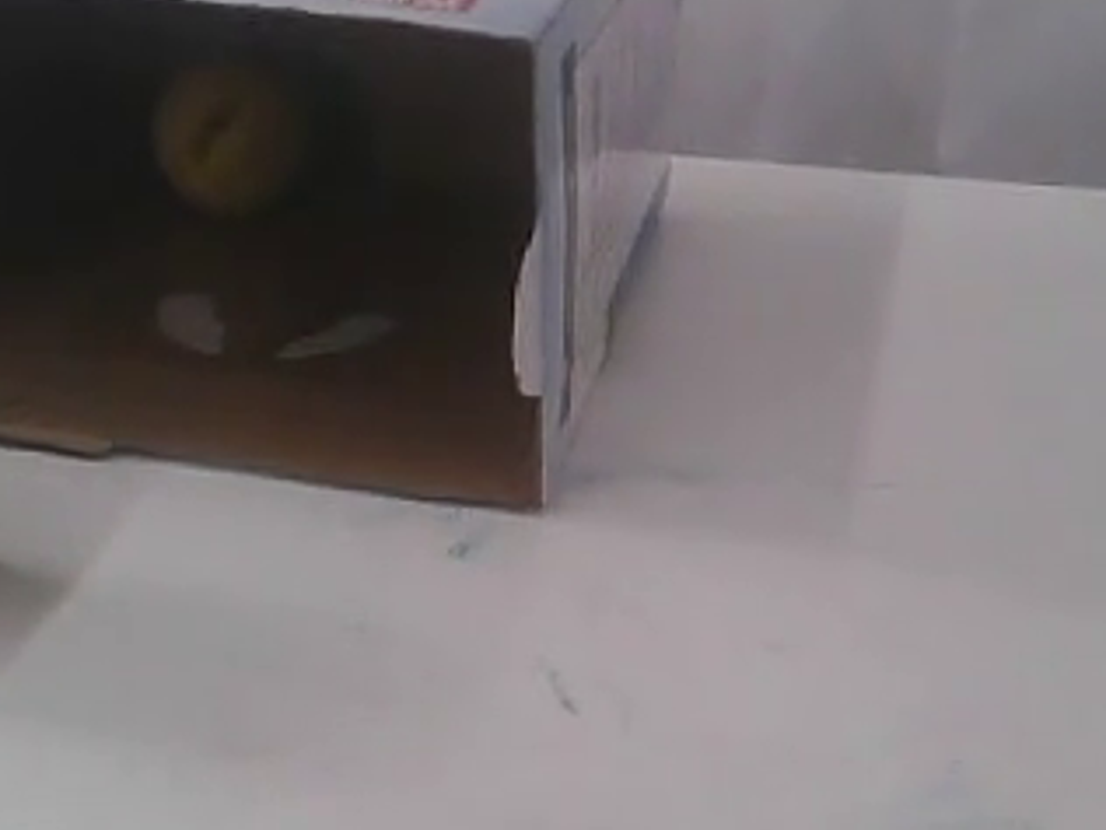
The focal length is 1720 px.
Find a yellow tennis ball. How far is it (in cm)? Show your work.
Pixel: (232, 124)
Edges: (155, 140), (309, 140)
Size in pixels = 309 - 155 = 154 px
Real size ≈ 5.7 cm
Distance from the camera = focal length * real size / size in pixels = 1720 * 5.7 / 154 = 63.7 cm
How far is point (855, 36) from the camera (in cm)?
73.5
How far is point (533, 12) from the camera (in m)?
0.42
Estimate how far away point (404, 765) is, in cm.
39.4
